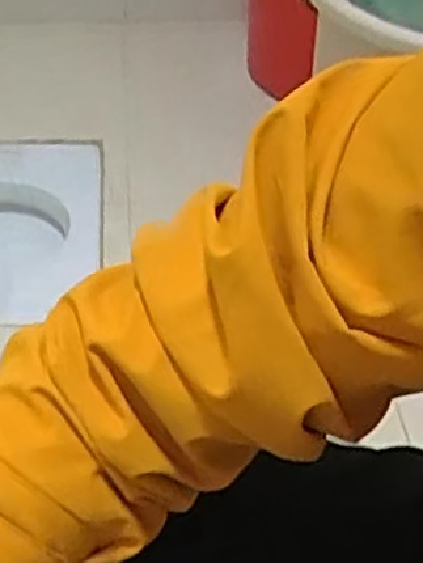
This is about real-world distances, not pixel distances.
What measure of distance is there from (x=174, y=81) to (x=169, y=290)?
4.203 feet

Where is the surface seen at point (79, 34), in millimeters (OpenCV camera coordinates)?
(-239, -445, 1488)

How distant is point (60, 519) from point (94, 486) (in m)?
0.018

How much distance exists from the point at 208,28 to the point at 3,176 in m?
0.566

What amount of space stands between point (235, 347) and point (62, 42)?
1.299m

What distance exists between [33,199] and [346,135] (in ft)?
3.451

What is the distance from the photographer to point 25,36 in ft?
4.779

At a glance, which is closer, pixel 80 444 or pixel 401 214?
pixel 401 214

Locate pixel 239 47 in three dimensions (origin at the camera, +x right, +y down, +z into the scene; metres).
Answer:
(0.048, -0.433, 1.561)

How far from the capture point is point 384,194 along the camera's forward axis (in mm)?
260

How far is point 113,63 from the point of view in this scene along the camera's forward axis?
1.495 meters

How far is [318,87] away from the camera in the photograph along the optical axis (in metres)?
0.289

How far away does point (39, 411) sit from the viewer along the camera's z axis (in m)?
0.315

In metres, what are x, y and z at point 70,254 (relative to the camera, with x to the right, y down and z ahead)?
(-0.211, -0.040, 1.233)

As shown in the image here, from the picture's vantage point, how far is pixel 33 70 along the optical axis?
4.742 feet

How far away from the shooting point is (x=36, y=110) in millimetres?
1460

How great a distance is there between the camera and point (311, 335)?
0.898ft

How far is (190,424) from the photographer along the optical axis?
0.999ft

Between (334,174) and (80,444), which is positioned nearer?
(334,174)

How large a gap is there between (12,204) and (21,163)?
0.221 feet
